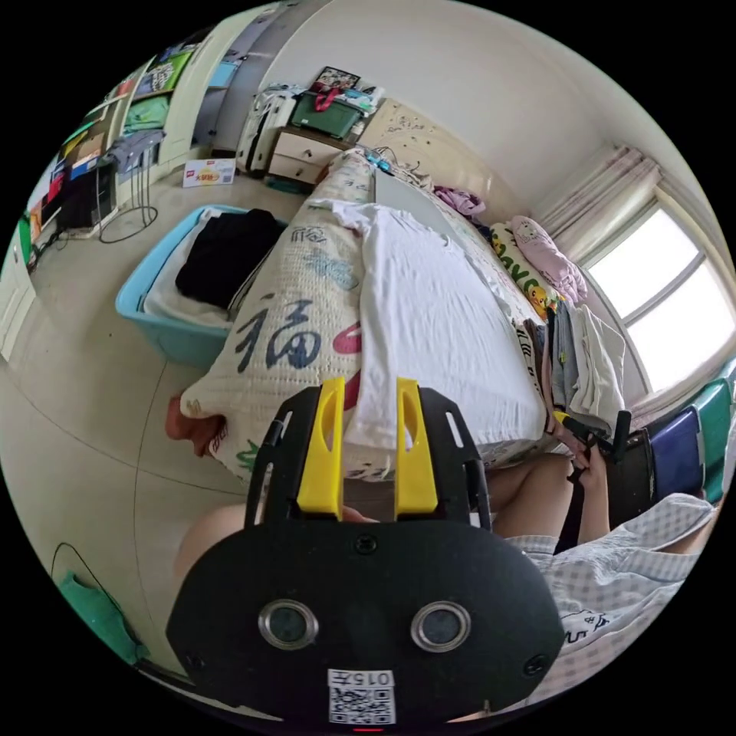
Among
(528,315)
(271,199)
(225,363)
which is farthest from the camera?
(271,199)

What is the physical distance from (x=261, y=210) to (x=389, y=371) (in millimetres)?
748

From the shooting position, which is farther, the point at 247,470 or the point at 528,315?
the point at 528,315

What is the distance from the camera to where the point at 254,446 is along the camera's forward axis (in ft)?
0.701

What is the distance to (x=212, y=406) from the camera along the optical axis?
0.647 ft

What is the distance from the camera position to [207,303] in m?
0.427

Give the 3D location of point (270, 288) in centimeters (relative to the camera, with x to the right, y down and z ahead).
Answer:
(-12.8, -11.0, 24.4)

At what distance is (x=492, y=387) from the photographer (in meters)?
0.350

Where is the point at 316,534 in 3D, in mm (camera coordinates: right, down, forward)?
(-14, 42, 47)

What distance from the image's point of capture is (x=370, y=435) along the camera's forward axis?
217 mm

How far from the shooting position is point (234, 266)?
45.2 centimetres

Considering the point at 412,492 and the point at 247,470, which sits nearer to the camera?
the point at 412,492

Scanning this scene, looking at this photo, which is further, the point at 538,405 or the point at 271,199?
the point at 271,199

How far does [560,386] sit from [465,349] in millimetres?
396

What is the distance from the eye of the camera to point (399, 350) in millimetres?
262

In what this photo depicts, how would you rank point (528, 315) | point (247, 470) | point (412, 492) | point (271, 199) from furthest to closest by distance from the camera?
point (271, 199) → point (528, 315) → point (247, 470) → point (412, 492)

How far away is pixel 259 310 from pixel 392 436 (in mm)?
207

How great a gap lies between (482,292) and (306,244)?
516mm

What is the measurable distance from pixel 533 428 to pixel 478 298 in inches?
14.30

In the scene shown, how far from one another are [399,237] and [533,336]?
0.555 m

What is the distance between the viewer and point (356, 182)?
66.4 centimetres

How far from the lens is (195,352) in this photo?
1.426 ft

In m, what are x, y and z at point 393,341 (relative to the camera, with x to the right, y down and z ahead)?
(0.029, -0.041, 0.262)
